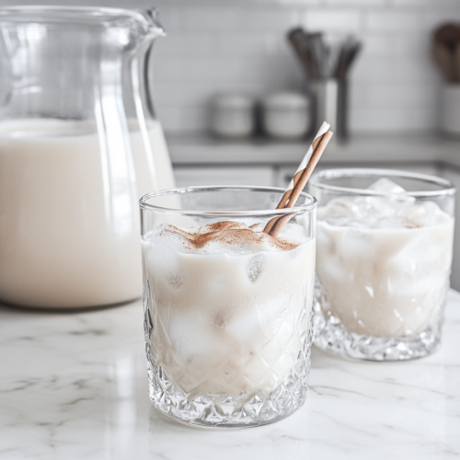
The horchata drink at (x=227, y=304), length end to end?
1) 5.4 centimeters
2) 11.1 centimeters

2)

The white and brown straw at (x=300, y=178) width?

0.7 centimeters

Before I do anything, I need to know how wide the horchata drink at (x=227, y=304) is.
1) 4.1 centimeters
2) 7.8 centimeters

2)

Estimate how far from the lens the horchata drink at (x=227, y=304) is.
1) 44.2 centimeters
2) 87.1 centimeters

1)

